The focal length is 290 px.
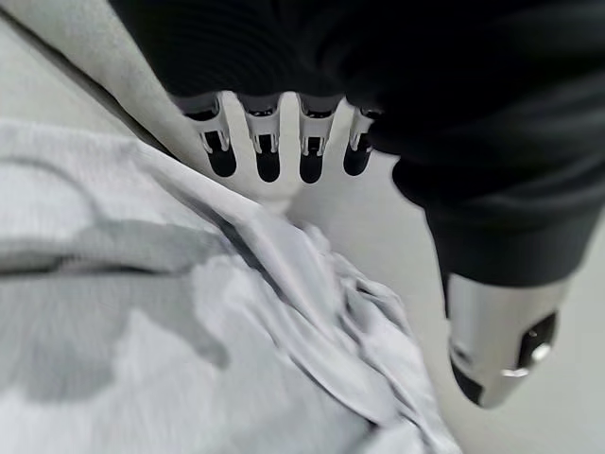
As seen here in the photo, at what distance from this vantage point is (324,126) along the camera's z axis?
145 mm

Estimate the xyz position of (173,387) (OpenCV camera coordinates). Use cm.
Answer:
(-7.4, 7.9, 16.3)

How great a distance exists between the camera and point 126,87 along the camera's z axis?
22.8 centimetres

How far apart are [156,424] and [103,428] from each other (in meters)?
0.023

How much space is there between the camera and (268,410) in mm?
198

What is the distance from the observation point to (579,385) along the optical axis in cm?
42.8

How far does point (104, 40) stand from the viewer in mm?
212

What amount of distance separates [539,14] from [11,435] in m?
0.193

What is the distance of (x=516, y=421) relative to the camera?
1.494ft

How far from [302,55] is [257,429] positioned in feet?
0.660

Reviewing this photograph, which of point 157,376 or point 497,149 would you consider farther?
point 157,376

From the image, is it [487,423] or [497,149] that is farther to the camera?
[487,423]

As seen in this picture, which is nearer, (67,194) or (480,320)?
(480,320)

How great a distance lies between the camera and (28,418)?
0.118m

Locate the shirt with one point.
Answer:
(190, 331)

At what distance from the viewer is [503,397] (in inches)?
3.20

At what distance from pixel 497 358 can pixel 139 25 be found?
0.355ft

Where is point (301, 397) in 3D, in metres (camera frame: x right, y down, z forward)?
(-0.006, 0.115, 0.221)
